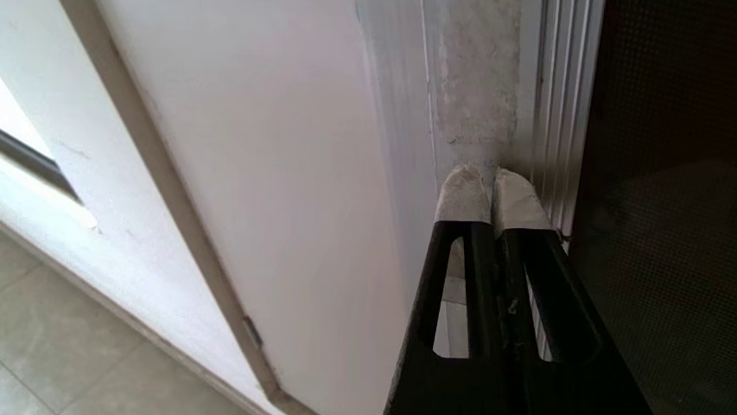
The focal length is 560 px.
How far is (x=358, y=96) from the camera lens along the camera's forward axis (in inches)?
20.30

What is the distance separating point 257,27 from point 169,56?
20.0cm

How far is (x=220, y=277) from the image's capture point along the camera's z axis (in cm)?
109.2

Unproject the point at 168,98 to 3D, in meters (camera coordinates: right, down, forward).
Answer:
(-0.263, -0.145, 0.785)

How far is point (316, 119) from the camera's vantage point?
584 mm

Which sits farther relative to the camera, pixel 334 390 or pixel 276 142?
pixel 334 390

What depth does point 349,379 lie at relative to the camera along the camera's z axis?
3.350 feet

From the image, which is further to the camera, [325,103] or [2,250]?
[2,250]

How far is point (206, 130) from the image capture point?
0.767 metres

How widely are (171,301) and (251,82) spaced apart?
2.869ft

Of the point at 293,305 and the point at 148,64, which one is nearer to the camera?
the point at 148,64

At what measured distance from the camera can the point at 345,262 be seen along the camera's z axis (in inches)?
29.23

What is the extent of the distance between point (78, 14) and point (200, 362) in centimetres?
107.9

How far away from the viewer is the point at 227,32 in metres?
0.592

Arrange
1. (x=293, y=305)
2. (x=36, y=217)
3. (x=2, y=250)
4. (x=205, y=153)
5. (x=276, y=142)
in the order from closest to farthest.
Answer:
(x=276, y=142) < (x=205, y=153) < (x=293, y=305) < (x=36, y=217) < (x=2, y=250)

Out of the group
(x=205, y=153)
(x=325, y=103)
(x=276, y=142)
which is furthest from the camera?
(x=205, y=153)

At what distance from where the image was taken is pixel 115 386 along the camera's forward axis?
66.70 inches

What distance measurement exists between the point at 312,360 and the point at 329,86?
0.680m

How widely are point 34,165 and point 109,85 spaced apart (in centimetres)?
91.0

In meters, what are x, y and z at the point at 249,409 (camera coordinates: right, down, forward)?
(-0.307, 0.527, 1.511)

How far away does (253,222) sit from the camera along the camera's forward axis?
853 millimetres

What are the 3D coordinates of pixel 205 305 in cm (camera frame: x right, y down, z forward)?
(-32.8, 19.9, 118.9)

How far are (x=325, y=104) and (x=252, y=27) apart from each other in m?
0.100
